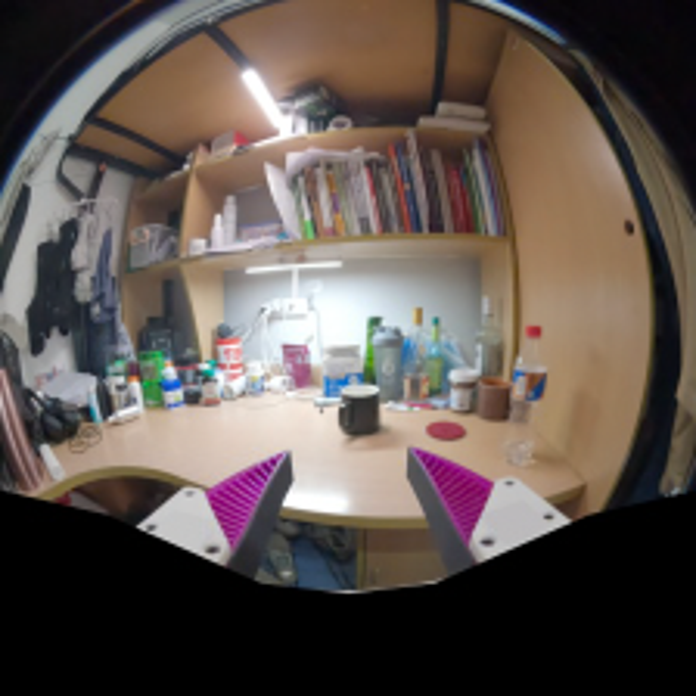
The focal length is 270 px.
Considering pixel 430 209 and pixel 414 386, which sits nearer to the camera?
pixel 430 209

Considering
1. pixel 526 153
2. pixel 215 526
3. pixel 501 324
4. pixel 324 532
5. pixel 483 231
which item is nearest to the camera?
pixel 215 526

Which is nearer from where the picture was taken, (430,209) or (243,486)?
(243,486)

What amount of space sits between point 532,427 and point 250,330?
1.108 metres

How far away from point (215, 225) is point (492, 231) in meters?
0.840

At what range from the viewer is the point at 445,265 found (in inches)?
40.20

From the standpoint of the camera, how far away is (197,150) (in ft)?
2.205

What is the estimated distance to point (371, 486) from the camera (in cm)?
39.8

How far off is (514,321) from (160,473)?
91.4 cm

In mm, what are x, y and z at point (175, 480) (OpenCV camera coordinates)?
(-318, 244, 372)

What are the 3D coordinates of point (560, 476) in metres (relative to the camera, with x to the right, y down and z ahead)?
(0.374, 0.232, 0.320)

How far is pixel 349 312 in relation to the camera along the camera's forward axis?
1.097 meters

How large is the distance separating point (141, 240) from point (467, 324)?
1.325 metres

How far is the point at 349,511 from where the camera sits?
0.334 meters

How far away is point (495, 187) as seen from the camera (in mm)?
602

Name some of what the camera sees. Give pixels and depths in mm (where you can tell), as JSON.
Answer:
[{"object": "lit strip lamp", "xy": [296, 268]}, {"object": "light wooden desk", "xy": [327, 467], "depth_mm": 459}, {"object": "small dark cup-shaped container", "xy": [358, 408], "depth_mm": 591}, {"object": "red cap", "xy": [535, 330], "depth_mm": 381}]

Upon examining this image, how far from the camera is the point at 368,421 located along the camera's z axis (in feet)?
1.962

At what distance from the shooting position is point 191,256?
71.8cm
